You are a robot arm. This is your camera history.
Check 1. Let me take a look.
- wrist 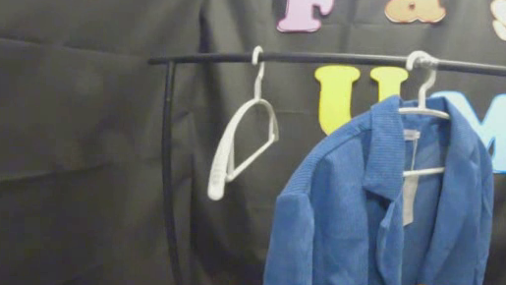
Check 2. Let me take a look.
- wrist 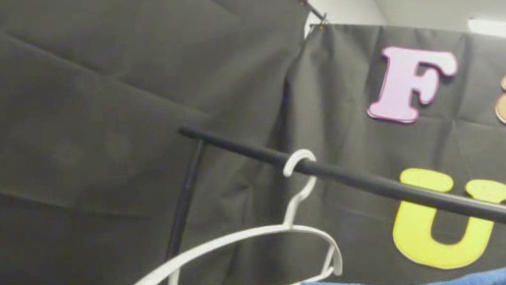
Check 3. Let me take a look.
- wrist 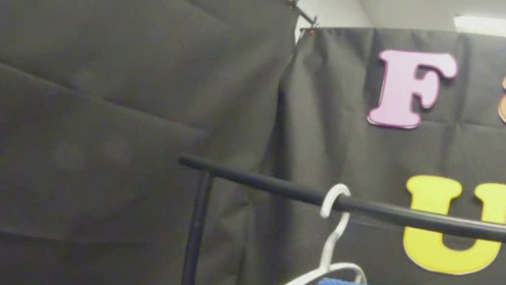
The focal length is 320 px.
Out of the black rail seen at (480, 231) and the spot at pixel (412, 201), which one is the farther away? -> When the black rail seen at (480, 231) and the spot at pixel (412, 201) are compared by camera distance, the farther is the spot at pixel (412, 201).
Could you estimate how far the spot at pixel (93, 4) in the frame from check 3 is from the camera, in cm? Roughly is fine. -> The distance between the lens and the spot at pixel (93, 4) in the frame from check 3 is 65 cm.
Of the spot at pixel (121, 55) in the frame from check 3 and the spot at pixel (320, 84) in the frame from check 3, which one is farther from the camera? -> Ranking the spot at pixel (320, 84) in the frame from check 3 and the spot at pixel (121, 55) in the frame from check 3 by depth, the farther comes out as the spot at pixel (320, 84) in the frame from check 3.
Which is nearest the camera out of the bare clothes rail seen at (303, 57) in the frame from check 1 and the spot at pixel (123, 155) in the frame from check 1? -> Between the bare clothes rail seen at (303, 57) in the frame from check 1 and the spot at pixel (123, 155) in the frame from check 1, the one that comes first in depth is the bare clothes rail seen at (303, 57) in the frame from check 1.
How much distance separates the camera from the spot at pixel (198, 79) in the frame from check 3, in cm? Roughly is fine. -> The camera sees the spot at pixel (198, 79) in the frame from check 3 at a depth of 91 cm.
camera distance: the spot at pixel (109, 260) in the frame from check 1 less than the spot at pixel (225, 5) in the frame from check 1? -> yes
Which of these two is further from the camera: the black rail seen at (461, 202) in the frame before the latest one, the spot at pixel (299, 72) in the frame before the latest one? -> Between the spot at pixel (299, 72) in the frame before the latest one and the black rail seen at (461, 202) in the frame before the latest one, the one that lies farther from the camera is the spot at pixel (299, 72) in the frame before the latest one.
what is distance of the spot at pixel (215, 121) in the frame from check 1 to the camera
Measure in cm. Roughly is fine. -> The spot at pixel (215, 121) in the frame from check 1 appears at a camera distance of 119 cm.
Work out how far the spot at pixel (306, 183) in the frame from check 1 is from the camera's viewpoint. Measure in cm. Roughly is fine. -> The estimated depth of the spot at pixel (306, 183) in the frame from check 1 from the camera is 36 cm.
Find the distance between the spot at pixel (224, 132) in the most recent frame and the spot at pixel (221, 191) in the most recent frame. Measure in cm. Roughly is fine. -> Between the spot at pixel (224, 132) in the most recent frame and the spot at pixel (221, 191) in the most recent frame, the distance is 20 cm.
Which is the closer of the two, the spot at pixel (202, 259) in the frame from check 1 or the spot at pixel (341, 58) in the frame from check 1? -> In the comparison between the spot at pixel (202, 259) in the frame from check 1 and the spot at pixel (341, 58) in the frame from check 1, the closer to the camera is the spot at pixel (341, 58) in the frame from check 1.
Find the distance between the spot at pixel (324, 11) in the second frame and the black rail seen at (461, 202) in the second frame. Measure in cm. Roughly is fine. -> The actual distance between the spot at pixel (324, 11) in the second frame and the black rail seen at (461, 202) in the second frame is close to 147 cm.
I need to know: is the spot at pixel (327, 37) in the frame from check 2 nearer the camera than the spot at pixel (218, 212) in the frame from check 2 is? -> no
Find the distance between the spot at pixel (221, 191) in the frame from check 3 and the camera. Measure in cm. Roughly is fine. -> The spot at pixel (221, 191) in the frame from check 3 lies at roughly 93 cm from the camera.
